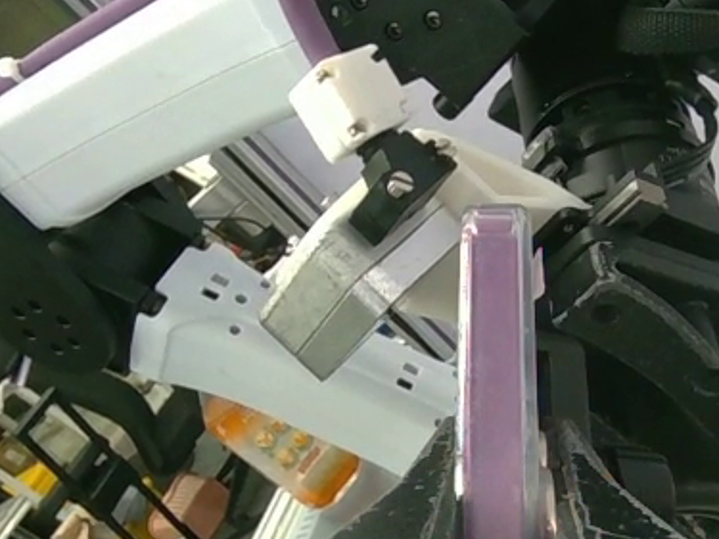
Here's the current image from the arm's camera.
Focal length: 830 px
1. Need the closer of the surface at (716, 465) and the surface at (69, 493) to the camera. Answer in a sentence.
The surface at (716, 465) is in front.
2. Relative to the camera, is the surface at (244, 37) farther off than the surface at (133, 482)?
Nope
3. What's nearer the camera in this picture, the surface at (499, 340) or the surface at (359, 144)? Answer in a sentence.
Pretty sure it's the surface at (499, 340).
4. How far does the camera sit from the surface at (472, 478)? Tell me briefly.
Roughly 10.4 centimeters.
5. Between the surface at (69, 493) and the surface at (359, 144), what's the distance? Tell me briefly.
Estimated: 263.6 centimeters.
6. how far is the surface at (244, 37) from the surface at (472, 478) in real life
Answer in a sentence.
They're about 22.5 centimeters apart.
